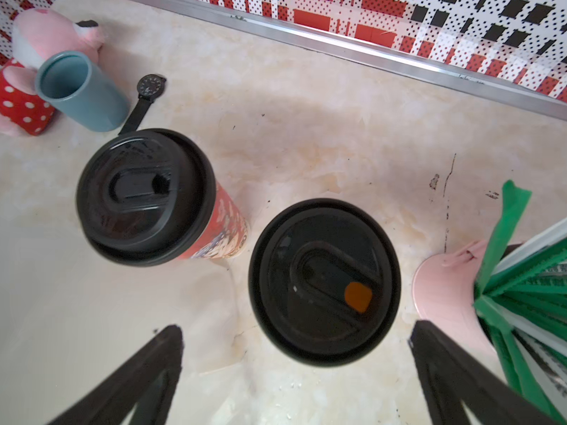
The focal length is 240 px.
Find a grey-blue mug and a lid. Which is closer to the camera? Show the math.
Grey-blue mug: pixel (86, 96), depth: about 31.4 cm
Lid: pixel (325, 284), depth: about 13.0 cm
Compare the depths: 13.0 < 31.4
Closer: lid
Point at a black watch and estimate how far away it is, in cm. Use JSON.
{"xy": [152, 83], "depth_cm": 38.6}
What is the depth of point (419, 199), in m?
0.324
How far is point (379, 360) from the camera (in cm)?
27.8
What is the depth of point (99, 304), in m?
0.309
